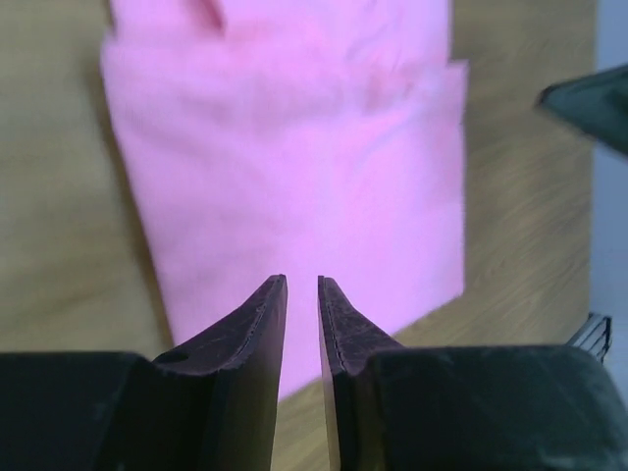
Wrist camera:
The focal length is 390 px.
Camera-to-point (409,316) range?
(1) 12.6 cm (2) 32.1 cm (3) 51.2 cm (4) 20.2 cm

2

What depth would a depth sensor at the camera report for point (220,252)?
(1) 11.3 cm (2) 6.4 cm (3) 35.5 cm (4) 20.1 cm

4

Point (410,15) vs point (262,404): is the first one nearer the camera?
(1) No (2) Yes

1

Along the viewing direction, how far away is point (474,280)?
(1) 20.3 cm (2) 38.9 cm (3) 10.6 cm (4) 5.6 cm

2

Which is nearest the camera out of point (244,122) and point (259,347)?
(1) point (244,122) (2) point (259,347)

2

